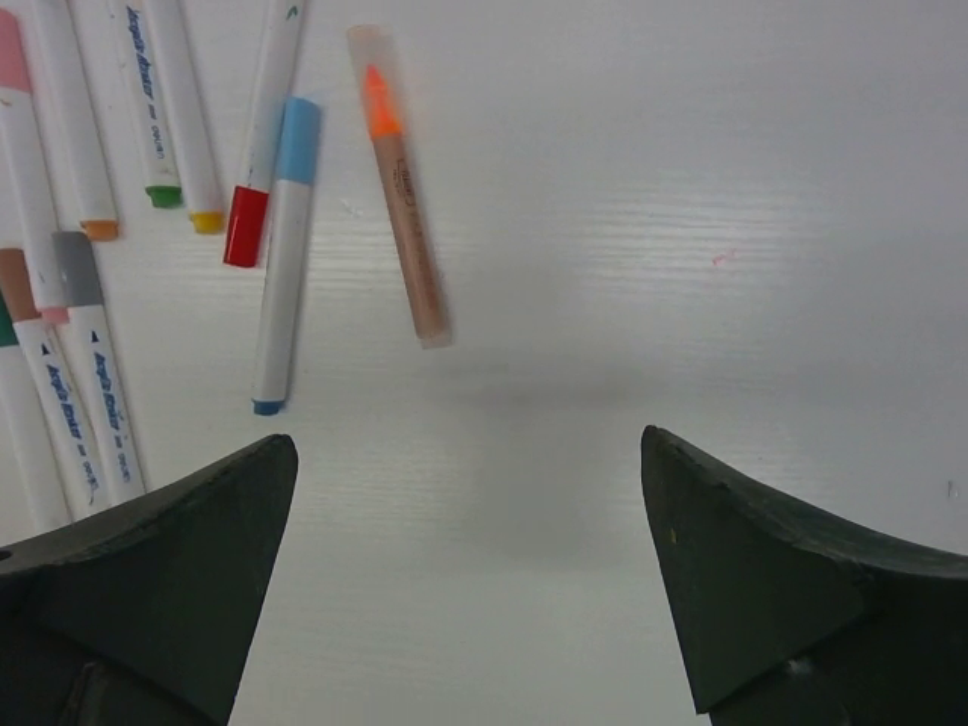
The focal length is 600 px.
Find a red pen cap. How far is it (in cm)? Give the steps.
Pixel: (250, 203)
Edges: (238, 266), (252, 189)
Size in the image = sqrt((252 - 238)^2 + (266 - 189)^2) = 78 px
Actual size: about 3.0 cm
Distance from the camera = focal length * actual size / size in the image = 600 * 3.0 / 78 = 23.1 cm
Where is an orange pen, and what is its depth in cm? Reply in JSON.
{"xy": [371, 46], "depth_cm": 22.1}
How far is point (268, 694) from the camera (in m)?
0.264
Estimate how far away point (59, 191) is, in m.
0.239
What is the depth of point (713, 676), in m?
0.103
